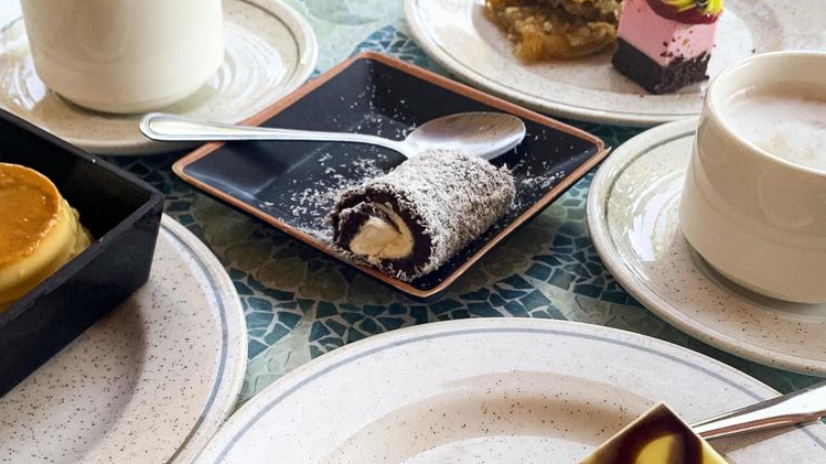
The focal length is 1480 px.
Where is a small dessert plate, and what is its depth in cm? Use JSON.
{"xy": [800, 336], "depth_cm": 48.8}
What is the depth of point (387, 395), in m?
0.464
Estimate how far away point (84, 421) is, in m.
0.479
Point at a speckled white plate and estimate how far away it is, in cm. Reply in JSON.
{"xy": [594, 82], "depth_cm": 60.9}
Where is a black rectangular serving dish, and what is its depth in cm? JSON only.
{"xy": [385, 114], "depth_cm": 58.6}
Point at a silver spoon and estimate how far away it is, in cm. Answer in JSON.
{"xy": [421, 138], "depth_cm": 56.4}
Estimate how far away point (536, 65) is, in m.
0.617
